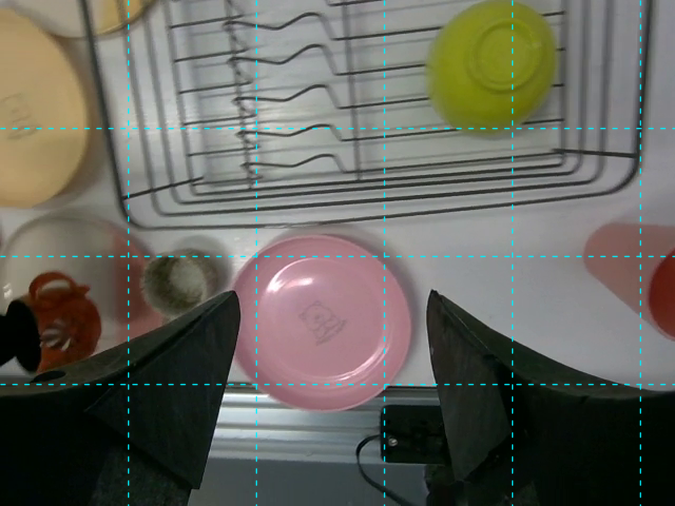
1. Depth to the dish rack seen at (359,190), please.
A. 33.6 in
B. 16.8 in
B
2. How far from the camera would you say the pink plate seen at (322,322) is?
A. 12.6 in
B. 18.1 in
B
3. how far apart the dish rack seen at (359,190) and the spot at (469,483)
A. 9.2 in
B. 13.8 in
B
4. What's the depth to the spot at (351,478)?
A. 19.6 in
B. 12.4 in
A
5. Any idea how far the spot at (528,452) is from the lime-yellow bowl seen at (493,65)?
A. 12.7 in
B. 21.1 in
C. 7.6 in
A
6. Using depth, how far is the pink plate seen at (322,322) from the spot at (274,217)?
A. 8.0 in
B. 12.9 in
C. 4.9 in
C
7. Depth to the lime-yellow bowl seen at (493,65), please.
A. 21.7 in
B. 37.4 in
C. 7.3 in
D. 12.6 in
D
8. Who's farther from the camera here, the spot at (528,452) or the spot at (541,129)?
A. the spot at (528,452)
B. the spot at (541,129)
B
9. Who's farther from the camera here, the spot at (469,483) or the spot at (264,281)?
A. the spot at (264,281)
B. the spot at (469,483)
A
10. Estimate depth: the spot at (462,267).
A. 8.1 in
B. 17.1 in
B
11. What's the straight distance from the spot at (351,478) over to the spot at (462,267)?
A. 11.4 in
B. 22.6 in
A
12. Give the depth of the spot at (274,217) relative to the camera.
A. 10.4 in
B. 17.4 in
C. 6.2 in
B
